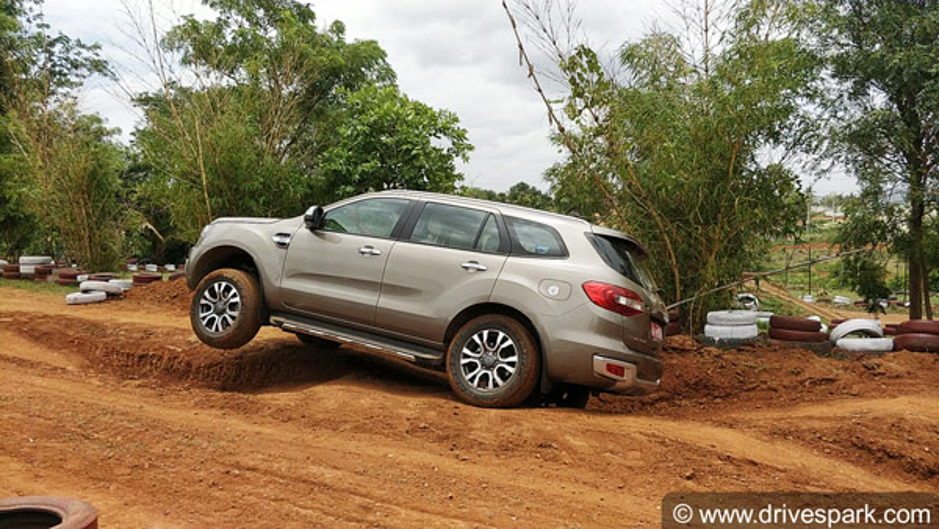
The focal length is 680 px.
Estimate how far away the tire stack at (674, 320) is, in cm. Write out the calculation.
Edge pixels: (673, 307), (673, 335)
Real size ≈ 35.5 cm
Size in pixels = 335 - 307 = 28 px
Depth = focal length × real size / size in pixels = 680 × 35.5 / 28 = 862.1 cm
